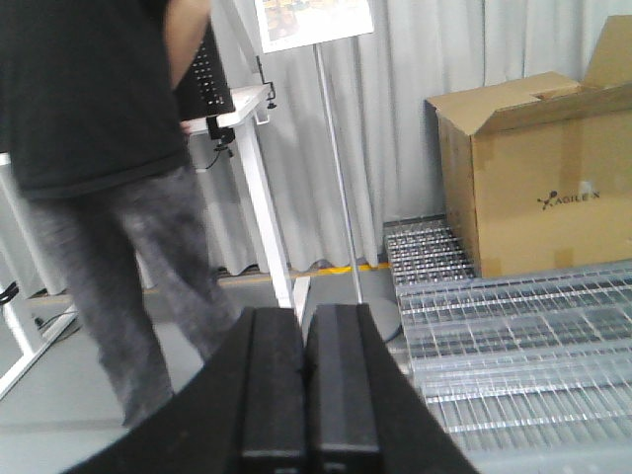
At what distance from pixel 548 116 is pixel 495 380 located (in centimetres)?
69.5

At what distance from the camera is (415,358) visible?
1.337 meters

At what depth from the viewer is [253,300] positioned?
1969mm

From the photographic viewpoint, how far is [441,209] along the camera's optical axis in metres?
2.070

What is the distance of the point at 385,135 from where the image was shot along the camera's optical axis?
196.8cm

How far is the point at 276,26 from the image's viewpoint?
130.2cm

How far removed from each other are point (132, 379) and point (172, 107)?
0.678 m

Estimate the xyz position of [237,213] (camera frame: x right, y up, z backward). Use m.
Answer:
(-0.288, 0.009, -2.083)

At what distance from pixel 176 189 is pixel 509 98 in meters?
1.175

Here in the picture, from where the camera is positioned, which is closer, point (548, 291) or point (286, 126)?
point (548, 291)

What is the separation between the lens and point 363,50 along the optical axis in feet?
5.965

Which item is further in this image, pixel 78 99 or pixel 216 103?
pixel 216 103

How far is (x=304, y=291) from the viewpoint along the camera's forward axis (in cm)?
195.0

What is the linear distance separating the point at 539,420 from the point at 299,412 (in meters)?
1.353

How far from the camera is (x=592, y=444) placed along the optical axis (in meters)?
1.129

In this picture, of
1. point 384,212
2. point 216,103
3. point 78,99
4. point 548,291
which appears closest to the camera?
point 78,99

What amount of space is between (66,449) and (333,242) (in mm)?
1186

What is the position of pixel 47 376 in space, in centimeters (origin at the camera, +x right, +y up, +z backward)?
(-93.0, -58.3, -178.2)

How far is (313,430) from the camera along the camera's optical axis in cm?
7.7

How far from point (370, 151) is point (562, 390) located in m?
1.076

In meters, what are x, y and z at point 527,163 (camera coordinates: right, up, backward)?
(0.600, 0.141, -1.321)

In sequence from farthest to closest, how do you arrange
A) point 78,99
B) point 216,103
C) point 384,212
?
point 384,212 → point 216,103 → point 78,99
